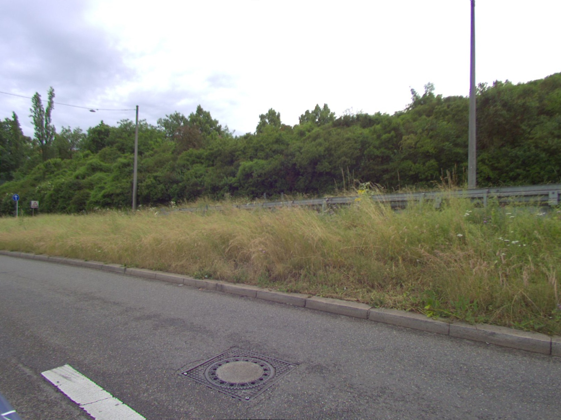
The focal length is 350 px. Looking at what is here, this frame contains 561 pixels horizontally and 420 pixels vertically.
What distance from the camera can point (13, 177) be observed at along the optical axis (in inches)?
2350

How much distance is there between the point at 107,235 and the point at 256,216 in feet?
18.7

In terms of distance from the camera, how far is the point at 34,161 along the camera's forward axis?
2514 inches

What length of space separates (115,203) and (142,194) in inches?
283

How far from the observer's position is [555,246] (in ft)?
17.7

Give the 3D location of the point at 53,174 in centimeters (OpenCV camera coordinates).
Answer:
(-3466, -521, 5109)

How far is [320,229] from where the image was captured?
24.8 ft

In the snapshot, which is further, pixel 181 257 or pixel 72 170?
pixel 72 170

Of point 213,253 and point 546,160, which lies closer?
point 213,253

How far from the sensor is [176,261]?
8284 millimetres

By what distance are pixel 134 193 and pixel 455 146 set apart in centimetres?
2880

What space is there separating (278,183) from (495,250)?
24.0 metres

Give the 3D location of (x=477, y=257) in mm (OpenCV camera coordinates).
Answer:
(2865, 680, 5330)

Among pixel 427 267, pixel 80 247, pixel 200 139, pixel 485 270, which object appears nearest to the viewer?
pixel 485 270

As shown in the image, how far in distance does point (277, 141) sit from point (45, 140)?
2071 inches

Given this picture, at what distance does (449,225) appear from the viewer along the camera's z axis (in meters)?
6.42

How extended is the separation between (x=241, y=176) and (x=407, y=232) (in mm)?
25000

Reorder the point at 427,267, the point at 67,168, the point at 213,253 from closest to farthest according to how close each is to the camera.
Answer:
1. the point at 427,267
2. the point at 213,253
3. the point at 67,168

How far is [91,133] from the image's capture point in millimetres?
66112

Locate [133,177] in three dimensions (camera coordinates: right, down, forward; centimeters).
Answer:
(-1507, -326, 3500)

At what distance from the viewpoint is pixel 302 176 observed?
2891 cm

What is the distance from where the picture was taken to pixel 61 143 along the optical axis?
246 ft
